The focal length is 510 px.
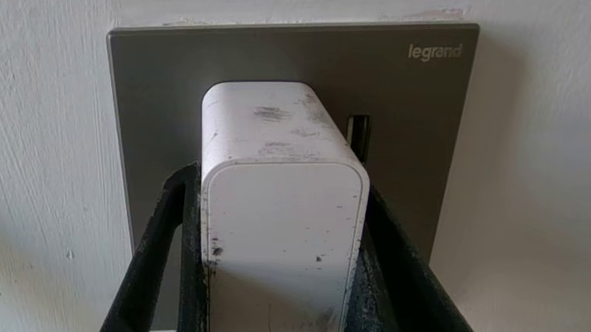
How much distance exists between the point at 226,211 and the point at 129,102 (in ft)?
0.155

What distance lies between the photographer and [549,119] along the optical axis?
0.149 metres

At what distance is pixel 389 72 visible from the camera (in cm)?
12.8

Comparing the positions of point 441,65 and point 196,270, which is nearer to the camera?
point 196,270

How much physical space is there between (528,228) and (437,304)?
88mm

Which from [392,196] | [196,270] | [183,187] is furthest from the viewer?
[392,196]

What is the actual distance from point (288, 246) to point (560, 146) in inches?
3.74

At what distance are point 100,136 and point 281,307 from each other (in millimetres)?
68

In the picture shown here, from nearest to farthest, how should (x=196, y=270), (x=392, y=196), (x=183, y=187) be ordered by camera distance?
(x=196, y=270) < (x=183, y=187) < (x=392, y=196)

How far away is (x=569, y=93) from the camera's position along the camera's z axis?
0.483 feet

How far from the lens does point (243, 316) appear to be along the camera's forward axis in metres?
0.103

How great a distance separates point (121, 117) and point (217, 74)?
0.026 meters

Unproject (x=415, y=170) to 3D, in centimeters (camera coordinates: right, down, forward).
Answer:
(3.0, 0.1, 13.9)

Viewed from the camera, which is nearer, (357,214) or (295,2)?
(357,214)

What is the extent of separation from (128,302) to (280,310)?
0.113 feet

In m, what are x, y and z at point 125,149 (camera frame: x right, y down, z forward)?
(-0.044, -0.004, 0.126)

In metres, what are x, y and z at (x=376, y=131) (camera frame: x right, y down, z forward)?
(0.020, -0.009, 0.133)

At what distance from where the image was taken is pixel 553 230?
16.3 centimetres

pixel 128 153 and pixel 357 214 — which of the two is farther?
pixel 128 153

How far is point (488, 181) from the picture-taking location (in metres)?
0.154

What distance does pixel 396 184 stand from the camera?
0.457 ft

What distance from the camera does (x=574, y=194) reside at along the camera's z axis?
0.160 metres

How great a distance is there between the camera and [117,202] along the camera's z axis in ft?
0.453
